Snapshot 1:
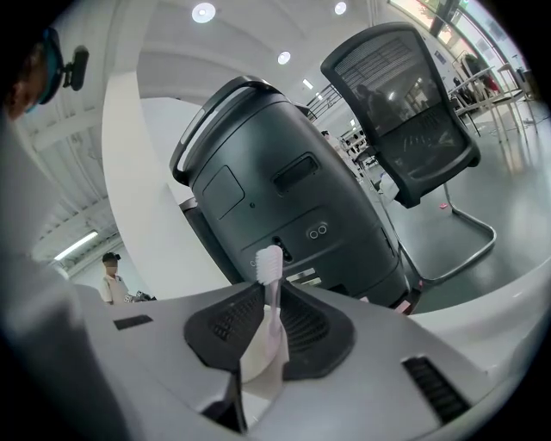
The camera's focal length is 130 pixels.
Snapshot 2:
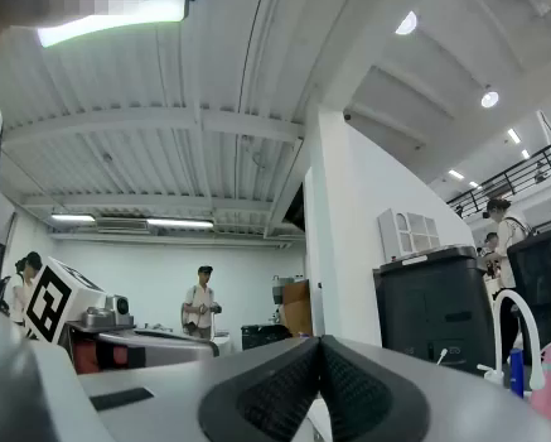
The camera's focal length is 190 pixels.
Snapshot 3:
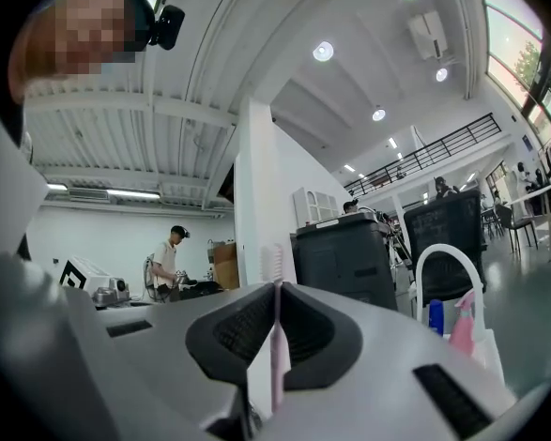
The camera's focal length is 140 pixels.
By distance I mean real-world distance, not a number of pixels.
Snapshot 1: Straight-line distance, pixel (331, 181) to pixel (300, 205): 4.2 inches.
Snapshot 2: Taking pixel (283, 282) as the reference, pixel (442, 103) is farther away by 19.5 inches.
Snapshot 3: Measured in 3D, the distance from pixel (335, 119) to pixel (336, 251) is 236.2 inches.
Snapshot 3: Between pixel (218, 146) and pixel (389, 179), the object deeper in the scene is pixel (389, 179).
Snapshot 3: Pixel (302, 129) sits 198.2 inches from the camera.
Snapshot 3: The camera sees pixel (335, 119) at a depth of 180.5 inches.
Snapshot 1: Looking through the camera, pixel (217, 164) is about 15.0 inches away.
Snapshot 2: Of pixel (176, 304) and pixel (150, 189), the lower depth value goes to pixel (150, 189).
